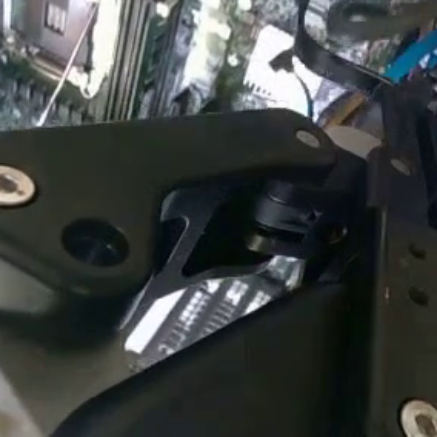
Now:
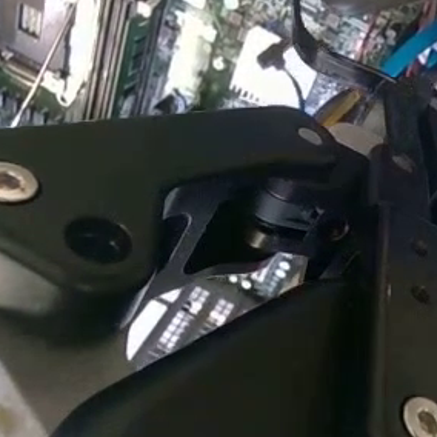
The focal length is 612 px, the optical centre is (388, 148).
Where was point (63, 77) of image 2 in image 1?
[87, 71]
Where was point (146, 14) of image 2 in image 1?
[165, 14]
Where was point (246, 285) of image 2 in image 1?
hidden
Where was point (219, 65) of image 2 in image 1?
[233, 61]
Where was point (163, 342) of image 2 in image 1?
[182, 320]
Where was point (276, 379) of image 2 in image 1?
on the gripper
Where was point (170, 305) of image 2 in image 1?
hidden
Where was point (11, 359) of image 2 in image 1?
on the gripper
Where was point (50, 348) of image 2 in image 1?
on the gripper
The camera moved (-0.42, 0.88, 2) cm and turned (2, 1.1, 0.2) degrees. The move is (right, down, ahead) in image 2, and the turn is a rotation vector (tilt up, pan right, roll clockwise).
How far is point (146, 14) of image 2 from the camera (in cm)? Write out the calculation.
Same point in image 1: (165, 14)
Lens distortion: small
Corrected for the turn = (165, 14) rotated by (-2, -1.1, -0.2) degrees = (153, 36)
Parallax in y = 36 - 14 = 22 px
Pixels from centre = 36 - 148 = -112 px
Depth = (focal length · move down - pixels from centre · move ahead) / parallax = (612 · 0.88 - (-112) · 2) / 22 = (538.56 - (-224)) / 22 = 762.56 / 22 = 34.7 cm
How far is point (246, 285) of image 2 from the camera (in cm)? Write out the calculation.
Same point in image 1: hidden, so can't triangulate
Depth ≈ 44.3 cm
